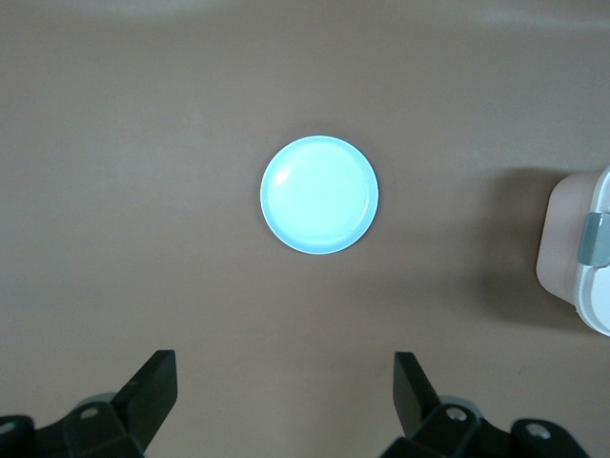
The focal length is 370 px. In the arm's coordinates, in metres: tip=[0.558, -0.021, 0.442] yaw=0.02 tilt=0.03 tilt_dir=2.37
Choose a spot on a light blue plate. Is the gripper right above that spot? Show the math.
Light blue plate: at (318, 188)
Where the gripper would land: (307, 253)
Error right in the image ≈ 0.020 m
Error up in the image ≈ 0.105 m
Image right, in the arm's axes = (cos(yaw), sin(yaw)) = (cos(0.02), sin(0.02)) = (1.000, 0.020)
Image up, in the arm's axes = (-sin(yaw), cos(yaw)) = (-0.020, 1.000)
Move = error right · image right + error up · image up = 0.020 · (1.000, 0.020) + 0.105 · (-0.020, 1.000) = (0.018, 0.105) m
Goal = tip + move = (0.558, -0.021) + (0.018, 0.105) = (0.576, 0.084) m
Distance to move = √(0.018² + 0.105²) = 0.107 m
Lined up (within 0.02 m)? 0.107 ≥ 0.02, so no
